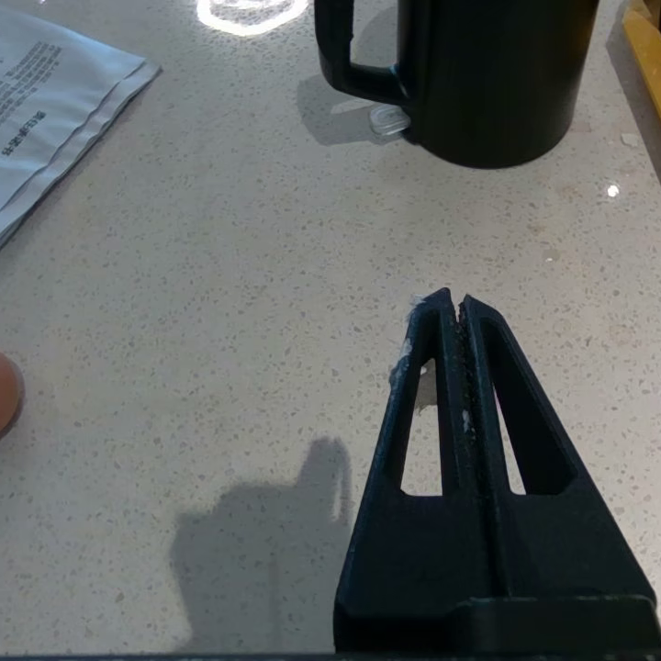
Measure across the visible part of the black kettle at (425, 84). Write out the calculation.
Real span ≈ 16.6 cm
Endpoints: (330, 84), (578, 84)
Apparent span = 578 − 330 = 248 px
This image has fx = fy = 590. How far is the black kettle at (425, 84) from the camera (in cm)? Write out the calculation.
Depth = focal length × real span ÷ apparent span = 590 × 16.6 ÷ 248 = 39.5 cm
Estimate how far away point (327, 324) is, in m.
0.391
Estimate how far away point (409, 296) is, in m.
0.399
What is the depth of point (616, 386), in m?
0.370
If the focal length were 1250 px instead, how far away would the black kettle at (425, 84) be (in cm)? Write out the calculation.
Depth = focal length × real span ÷ apparent span = 1250 × 16.6 ÷ 248 = 83.7 cm
